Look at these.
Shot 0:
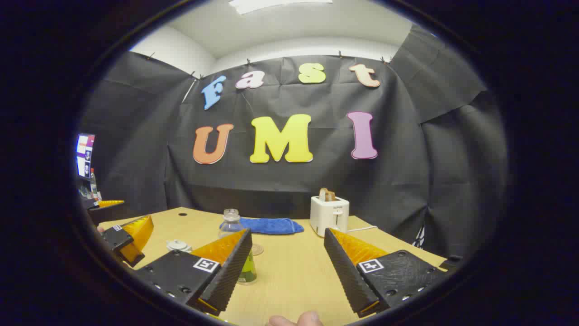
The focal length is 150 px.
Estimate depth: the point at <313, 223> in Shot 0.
around 0.594 m
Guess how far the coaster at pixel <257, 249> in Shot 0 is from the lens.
around 0.401 m
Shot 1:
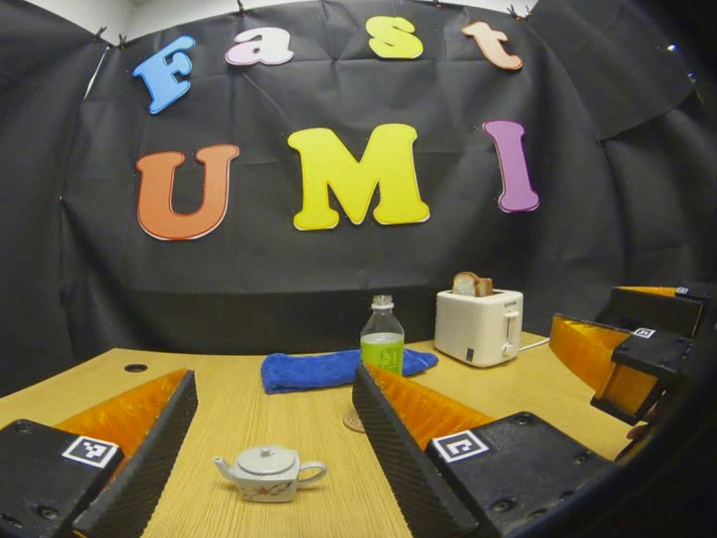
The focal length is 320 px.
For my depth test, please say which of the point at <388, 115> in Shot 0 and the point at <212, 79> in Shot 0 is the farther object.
the point at <212, 79> in Shot 0
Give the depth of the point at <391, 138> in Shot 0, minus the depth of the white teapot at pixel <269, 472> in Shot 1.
0.478 m
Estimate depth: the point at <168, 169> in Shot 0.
around 0.856 m
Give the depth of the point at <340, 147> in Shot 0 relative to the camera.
around 0.741 m
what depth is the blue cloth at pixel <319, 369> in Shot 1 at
around 0.592 m
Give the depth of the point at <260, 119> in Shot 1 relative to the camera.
around 0.763 m
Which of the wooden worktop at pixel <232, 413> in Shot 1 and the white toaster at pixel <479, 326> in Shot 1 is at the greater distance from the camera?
the white toaster
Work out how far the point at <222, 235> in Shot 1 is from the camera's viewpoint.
around 0.726 m
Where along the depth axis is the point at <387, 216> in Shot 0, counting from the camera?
around 0.651 m
